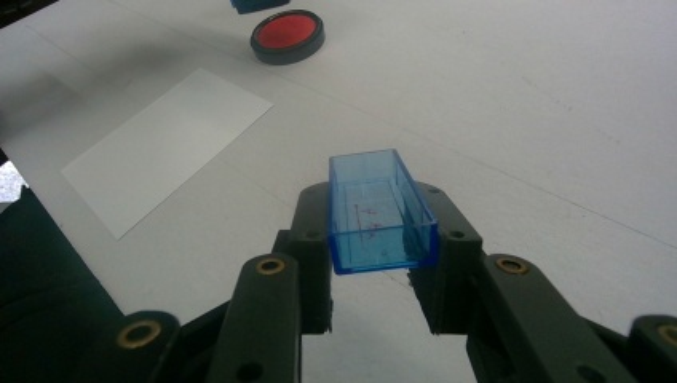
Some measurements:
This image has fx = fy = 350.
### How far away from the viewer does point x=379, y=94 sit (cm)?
26 cm

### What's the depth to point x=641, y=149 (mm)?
199 mm

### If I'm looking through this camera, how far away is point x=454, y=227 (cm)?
8 cm

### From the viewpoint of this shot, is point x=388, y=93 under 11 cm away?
No

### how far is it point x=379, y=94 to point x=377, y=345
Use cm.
18 cm

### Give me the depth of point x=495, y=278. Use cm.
7 cm

